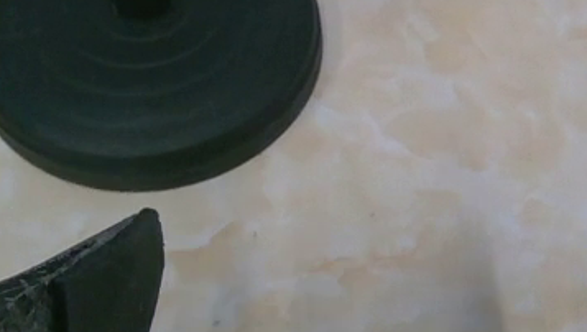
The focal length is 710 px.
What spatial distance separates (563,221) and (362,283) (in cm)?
6.6

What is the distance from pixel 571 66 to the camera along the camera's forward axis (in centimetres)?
24.1

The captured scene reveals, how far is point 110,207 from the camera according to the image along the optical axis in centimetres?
21.9

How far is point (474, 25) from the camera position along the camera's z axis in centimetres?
25.1

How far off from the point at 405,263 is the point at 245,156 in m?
0.06

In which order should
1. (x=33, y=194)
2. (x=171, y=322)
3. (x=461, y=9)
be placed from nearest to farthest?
(x=171, y=322), (x=33, y=194), (x=461, y=9)

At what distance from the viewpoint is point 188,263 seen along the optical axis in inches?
8.26

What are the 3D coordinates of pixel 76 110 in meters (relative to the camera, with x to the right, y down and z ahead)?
(-0.062, -0.016, 0.219)

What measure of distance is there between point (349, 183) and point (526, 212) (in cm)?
5.6

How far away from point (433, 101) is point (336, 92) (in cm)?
3.3

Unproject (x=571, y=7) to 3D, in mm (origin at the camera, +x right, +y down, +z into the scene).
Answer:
(105, -60, 254)

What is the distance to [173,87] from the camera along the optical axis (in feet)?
0.72

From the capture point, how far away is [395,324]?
0.20 metres

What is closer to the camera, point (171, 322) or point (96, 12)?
point (171, 322)

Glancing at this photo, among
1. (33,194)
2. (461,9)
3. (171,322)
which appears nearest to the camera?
(171,322)

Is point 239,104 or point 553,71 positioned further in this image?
point 553,71

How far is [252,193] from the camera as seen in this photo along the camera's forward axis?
8.66 inches

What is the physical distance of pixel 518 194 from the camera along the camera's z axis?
21.7cm

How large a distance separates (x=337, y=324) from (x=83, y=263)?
0.10 metres

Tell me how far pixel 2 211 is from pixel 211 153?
6.2cm

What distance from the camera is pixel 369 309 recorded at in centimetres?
20.1

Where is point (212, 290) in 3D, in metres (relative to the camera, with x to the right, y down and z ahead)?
(-0.021, 0.034, 0.206)
